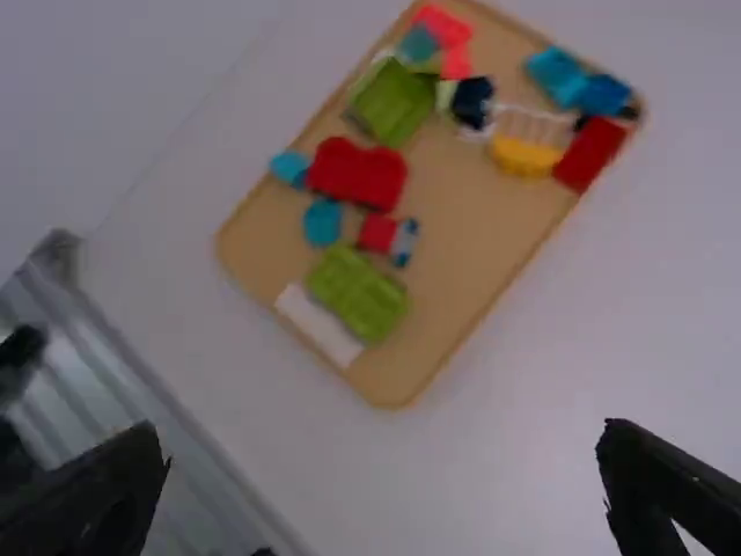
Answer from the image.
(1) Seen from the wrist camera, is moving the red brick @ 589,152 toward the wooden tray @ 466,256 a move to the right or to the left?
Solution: Left
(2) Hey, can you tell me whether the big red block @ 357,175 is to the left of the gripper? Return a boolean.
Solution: True
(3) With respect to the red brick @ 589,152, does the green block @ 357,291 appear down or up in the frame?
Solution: Down
